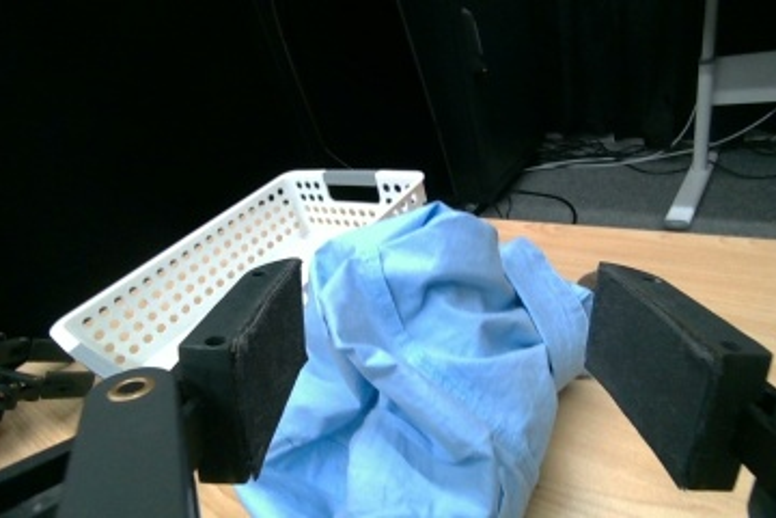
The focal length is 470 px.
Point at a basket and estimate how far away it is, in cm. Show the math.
Position in the image: (121, 333)
Endpoints: (85, 363), (379, 171)
Span in the image = √((379 - 85)² + (363 - 171)²) = 351 px
True span ≈ 29.7 cm
Depth = focal length · true span / span in the image = 470 · 29.7 / 351 = 39.8 cm
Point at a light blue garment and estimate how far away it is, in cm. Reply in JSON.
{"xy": [447, 318], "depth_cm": 24.2}
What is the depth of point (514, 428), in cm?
22.0
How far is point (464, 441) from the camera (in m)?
0.181
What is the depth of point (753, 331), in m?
0.297
